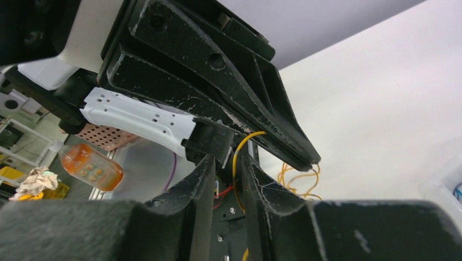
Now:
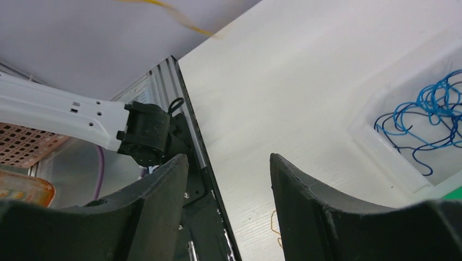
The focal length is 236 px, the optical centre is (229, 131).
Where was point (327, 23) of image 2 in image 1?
[414, 70]
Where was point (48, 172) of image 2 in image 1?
[122, 158]
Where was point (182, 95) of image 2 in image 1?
hidden
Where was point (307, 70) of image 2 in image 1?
[381, 115]
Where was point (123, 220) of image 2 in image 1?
on the gripper
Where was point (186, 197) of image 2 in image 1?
[232, 212]
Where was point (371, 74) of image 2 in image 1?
[461, 132]
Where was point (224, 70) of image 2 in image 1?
[293, 100]
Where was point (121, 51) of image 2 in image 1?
hidden
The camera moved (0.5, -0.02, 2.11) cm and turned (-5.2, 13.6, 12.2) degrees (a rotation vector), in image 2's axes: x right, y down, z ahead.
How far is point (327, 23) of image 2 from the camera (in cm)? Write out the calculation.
Same point in image 1: (414, 70)
Lens distortion: small
Without the rotation = (414, 70) rotated by (5.2, -13.6, -12.2) degrees = (324, 28)
Shift in y = 28 - 23 = 5 px, too small to triangulate
Estimated depth ≈ 44.4 cm
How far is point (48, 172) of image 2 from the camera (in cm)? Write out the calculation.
Same point in image 1: (122, 158)
Lens distortion: small
Without the rotation = (122, 158) rotated by (5.2, -13.6, -12.2) degrees = (55, 170)
Shift in x = 55 - 48 = 7 px, too small to triangulate
Estimated depth ≈ 68.1 cm
